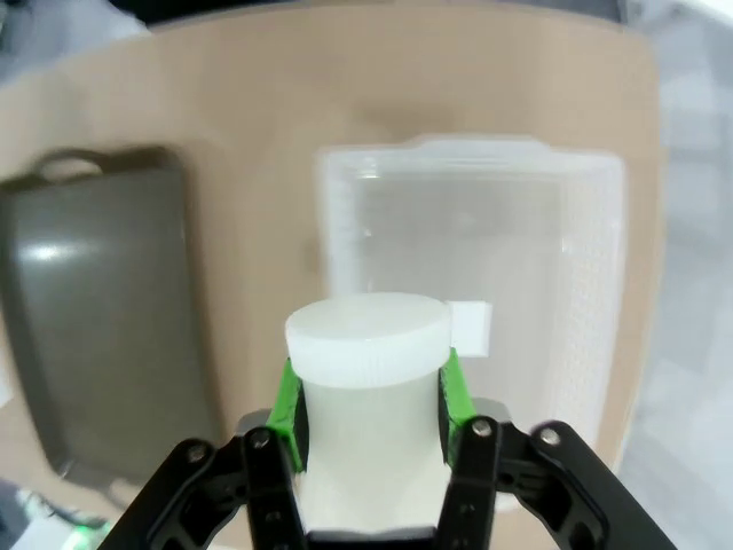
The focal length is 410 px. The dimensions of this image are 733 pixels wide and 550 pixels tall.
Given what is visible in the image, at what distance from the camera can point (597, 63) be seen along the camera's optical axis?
29.7 centimetres

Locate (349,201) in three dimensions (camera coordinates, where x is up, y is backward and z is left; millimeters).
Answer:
(70, -335, 14)

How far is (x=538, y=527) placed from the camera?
42.1 centimetres

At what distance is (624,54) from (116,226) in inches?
20.08

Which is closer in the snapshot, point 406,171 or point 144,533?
point 144,533

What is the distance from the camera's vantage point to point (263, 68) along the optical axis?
1.021ft

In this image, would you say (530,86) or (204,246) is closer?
(530,86)

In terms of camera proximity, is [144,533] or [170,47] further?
[170,47]

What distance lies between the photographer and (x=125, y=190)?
0.337 meters

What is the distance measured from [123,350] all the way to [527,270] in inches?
15.81

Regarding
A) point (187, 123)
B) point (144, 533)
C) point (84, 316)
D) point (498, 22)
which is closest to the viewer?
point (144, 533)

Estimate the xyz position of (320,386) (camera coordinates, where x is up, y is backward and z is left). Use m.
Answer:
(-0.031, -0.124, 0.014)

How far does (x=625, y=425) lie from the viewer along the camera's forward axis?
0.383 m

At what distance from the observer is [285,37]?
304 mm

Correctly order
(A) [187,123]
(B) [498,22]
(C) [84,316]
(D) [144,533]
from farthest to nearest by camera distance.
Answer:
(C) [84,316], (A) [187,123], (B) [498,22], (D) [144,533]

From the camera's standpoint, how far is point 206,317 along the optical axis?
14.45 inches

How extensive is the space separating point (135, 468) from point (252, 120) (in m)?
0.412

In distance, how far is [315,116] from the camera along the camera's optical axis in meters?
0.321

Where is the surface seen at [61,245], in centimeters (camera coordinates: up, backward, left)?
(4.3, -35.1, 32.1)

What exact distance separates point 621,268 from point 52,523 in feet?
3.560

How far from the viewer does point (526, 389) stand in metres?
0.374

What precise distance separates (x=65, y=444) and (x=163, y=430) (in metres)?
0.180

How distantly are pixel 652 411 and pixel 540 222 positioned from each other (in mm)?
1260
